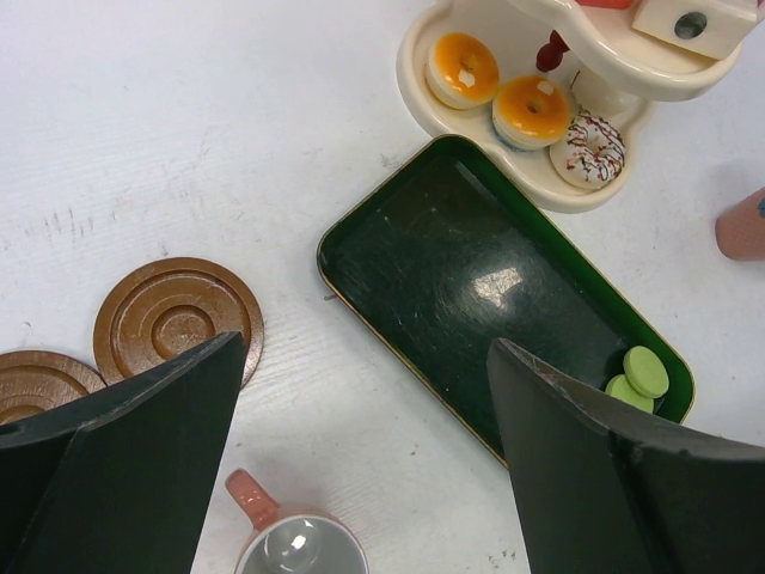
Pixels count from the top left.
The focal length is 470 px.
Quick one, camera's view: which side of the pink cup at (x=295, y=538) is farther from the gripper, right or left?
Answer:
Left
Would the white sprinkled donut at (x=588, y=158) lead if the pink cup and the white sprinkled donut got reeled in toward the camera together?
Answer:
No
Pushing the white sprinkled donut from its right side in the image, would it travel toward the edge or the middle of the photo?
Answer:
The middle
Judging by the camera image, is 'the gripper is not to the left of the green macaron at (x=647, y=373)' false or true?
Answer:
False
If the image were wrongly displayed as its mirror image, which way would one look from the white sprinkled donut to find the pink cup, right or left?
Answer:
Right
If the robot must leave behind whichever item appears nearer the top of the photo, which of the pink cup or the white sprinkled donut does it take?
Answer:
The pink cup
